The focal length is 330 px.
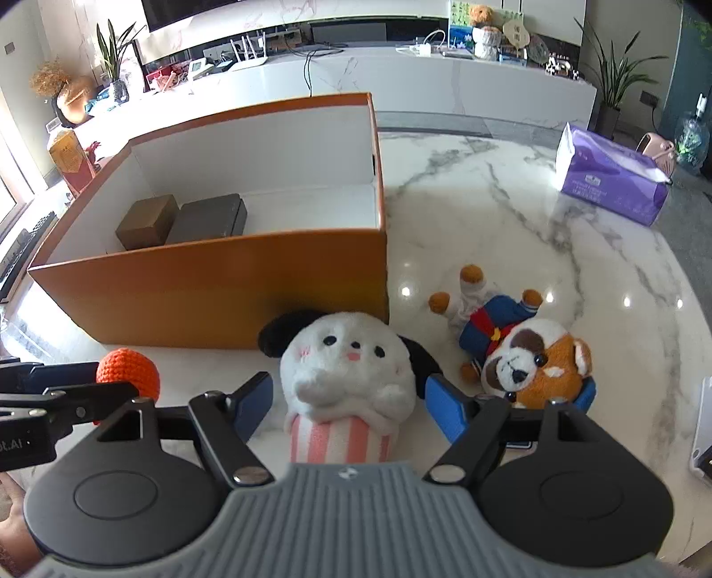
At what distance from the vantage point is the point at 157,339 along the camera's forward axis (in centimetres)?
25.1

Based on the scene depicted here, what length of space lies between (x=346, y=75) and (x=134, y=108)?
1267 millimetres

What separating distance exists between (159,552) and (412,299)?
25.9cm

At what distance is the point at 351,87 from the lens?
54.15 inches

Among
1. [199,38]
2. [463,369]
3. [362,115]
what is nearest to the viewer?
[463,369]

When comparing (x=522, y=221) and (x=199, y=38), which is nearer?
(x=522, y=221)

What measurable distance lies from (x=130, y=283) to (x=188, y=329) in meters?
0.06

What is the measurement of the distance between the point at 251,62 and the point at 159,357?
5.570ft

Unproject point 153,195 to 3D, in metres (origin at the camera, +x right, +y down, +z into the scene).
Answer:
(-0.261, -0.138, 0.373)

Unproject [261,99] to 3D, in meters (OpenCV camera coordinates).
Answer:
(-0.455, -1.026, 1.443)

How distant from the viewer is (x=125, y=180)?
1.024 ft

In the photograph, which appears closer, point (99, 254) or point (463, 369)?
point (463, 369)

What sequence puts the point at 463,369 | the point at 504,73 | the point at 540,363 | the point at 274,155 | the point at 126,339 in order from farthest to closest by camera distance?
the point at 504,73 > the point at 274,155 > the point at 126,339 > the point at 463,369 > the point at 540,363

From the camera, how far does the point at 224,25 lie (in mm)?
1272

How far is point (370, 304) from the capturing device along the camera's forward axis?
0.20 metres

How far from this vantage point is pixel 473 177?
38.0 cm

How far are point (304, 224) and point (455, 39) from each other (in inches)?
65.19

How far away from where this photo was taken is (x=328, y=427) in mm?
159

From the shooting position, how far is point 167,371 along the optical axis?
0.25 meters

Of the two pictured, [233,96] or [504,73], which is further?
[233,96]

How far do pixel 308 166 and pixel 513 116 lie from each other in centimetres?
153.0

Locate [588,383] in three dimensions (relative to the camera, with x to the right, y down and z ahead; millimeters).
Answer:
(146, 51, 163)

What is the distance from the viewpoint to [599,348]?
0.748 feet
